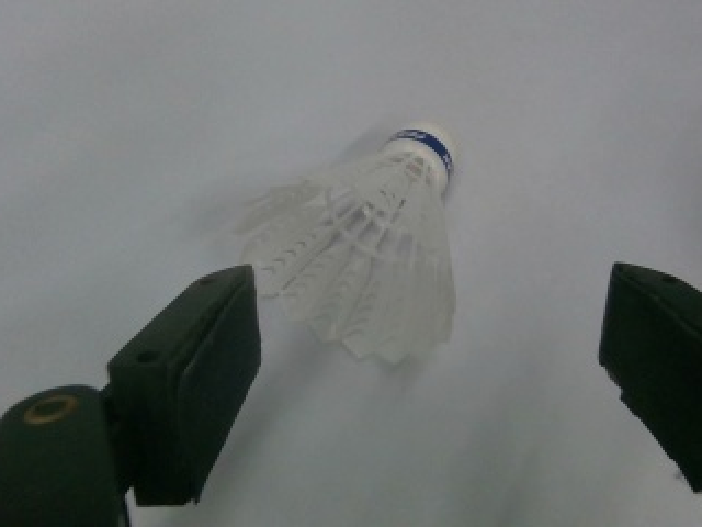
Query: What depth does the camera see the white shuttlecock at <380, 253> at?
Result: 16.9 cm
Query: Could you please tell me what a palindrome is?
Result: A palindrome is a word or phrase that reads the same forwards and backwards, such as "level".
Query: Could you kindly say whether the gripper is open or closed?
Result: It is open.
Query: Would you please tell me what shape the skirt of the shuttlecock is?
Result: It is a cone that flares outward from the base to a jagged rim.
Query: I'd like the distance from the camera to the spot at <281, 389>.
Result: 14.7 cm
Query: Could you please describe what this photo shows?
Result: A white shuttlecock with a blue band around its base lies on its side on a plain, pale surface. Two dark gripper fingers reach into the view from the lower left and the right edge. The picture is slightly blurry and softly lit.
